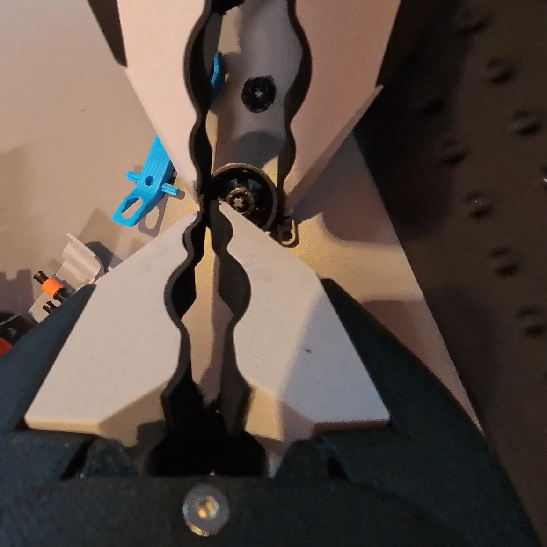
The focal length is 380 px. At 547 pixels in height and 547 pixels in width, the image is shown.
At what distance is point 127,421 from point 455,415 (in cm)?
5.6

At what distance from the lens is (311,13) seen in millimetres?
92

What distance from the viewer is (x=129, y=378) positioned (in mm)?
68

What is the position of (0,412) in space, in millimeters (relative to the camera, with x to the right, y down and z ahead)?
(-47, 24, 59)

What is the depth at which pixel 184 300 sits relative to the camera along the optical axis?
10.3 cm

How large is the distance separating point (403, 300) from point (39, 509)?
149mm

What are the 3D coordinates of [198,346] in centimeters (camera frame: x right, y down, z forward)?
(-3.8, 3.3, 17.6)

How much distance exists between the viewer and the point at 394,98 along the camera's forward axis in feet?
0.50

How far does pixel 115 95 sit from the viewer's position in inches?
7.09

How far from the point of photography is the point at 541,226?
14.7 centimetres

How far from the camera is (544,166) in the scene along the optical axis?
147mm

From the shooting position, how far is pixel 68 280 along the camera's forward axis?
180mm

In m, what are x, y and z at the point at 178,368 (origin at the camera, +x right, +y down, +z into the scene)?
(-0.019, 0.018, 0.072)

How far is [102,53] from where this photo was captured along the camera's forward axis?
0.593ft
